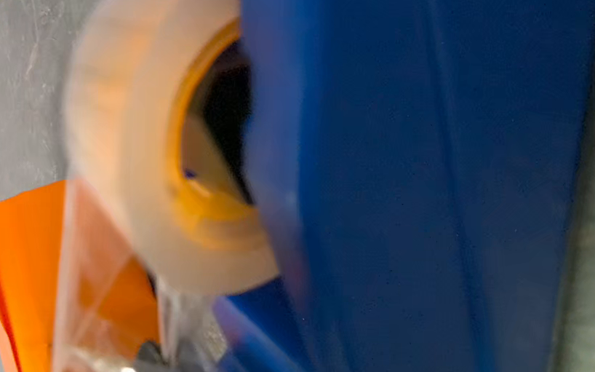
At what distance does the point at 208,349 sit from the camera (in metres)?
0.137

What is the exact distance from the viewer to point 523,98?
0.082m

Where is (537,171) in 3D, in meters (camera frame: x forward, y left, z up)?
(0.091, -0.036, 0.003)

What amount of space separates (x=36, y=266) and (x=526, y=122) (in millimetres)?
230

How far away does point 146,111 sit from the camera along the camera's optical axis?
6.0cm

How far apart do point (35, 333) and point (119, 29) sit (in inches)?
8.90

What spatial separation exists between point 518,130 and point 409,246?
0.080 feet

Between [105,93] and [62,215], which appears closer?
[105,93]

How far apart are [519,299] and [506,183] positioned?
0.024m

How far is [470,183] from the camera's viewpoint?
0.080 meters

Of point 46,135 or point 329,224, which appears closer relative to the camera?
point 329,224

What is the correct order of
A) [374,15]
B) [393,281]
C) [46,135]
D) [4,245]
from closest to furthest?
[374,15] < [393,281] < [4,245] < [46,135]

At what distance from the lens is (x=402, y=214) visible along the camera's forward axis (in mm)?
73

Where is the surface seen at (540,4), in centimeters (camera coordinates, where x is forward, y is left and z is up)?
(7.7, -3.3, 2.5)

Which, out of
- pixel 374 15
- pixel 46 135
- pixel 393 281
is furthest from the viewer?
pixel 46 135

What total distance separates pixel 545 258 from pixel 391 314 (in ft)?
0.121

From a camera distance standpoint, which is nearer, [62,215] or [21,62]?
[62,215]

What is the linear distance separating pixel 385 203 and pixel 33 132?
1.437ft

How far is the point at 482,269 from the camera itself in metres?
0.089

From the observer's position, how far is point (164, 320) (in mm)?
97

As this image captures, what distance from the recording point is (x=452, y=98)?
2.77 inches

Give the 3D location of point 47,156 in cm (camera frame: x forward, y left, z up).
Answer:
(40.0, 21.9, 2.2)

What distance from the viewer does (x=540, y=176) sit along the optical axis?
0.303 feet
